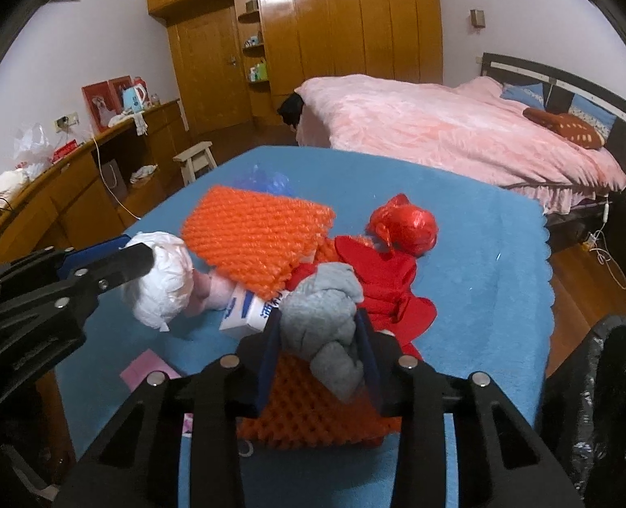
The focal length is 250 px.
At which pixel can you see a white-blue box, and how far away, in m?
[253, 309], 0.140 m

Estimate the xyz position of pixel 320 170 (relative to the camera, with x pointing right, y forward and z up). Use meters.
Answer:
(0.012, 0.396, 0.139)

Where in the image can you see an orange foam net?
(256, 235)

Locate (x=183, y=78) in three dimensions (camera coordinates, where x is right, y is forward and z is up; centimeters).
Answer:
(-181.9, 246.8, 243.9)

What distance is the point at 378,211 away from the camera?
243mm

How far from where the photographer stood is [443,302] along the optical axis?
0.188 m

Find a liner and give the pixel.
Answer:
[594, 394]

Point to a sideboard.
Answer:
(74, 183)

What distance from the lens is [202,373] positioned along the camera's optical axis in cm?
6.9

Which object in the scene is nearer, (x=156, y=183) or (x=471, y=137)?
(x=471, y=137)

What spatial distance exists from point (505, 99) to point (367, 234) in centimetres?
212.4

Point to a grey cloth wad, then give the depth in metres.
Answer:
(322, 313), 0.107 metres

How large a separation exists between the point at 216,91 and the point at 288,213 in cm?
362.9

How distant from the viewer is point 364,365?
0.092m

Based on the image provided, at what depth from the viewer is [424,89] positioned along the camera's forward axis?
1.245m

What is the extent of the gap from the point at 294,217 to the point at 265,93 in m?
3.167

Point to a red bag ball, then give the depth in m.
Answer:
[402, 228], 0.206 m

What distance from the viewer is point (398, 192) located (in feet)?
1.059

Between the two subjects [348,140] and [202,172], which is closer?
[348,140]

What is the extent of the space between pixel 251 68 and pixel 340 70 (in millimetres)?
1075

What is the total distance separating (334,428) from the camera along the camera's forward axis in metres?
0.109

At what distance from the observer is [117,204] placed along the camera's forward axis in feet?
3.246

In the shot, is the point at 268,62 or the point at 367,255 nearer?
the point at 367,255
